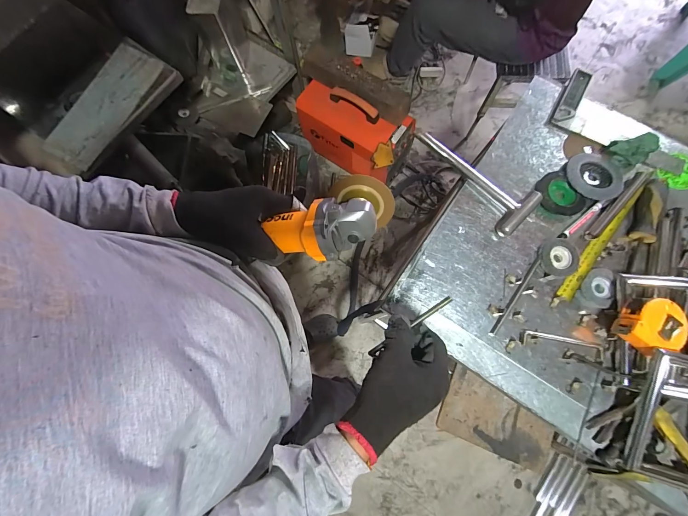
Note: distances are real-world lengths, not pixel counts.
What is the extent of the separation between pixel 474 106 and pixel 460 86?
138 mm

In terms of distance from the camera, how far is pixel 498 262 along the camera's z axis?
1.726ft

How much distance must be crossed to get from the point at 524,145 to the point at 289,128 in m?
1.308

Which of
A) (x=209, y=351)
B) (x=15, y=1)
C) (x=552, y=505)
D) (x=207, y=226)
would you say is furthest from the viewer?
(x=552, y=505)

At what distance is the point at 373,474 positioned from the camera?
4.125ft

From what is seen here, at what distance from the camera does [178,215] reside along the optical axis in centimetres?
39.6

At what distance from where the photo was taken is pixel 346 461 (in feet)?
1.013

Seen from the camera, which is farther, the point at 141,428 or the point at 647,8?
the point at 647,8

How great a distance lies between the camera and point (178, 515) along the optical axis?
0.803 ft

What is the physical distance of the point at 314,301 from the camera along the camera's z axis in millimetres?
1416

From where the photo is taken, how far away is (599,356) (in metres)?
0.482

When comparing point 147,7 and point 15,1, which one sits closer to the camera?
point 15,1

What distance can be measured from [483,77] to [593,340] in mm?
1592

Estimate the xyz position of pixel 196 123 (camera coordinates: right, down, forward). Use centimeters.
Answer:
(-55.9, -50.8, 117.0)

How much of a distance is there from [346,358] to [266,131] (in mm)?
1068

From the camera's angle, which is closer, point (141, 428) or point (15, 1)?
point (141, 428)

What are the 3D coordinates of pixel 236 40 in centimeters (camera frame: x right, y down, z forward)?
(-45.8, -92.8, 131.8)

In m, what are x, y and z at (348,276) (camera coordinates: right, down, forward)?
(0.020, 0.086, 1.431)

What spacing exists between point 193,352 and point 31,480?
0.380 ft

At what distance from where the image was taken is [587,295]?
1.661ft

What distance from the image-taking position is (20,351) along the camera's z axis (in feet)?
0.501

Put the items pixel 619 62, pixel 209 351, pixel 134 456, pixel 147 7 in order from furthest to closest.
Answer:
pixel 619 62 → pixel 147 7 → pixel 209 351 → pixel 134 456

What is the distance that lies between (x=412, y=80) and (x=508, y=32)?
709 millimetres
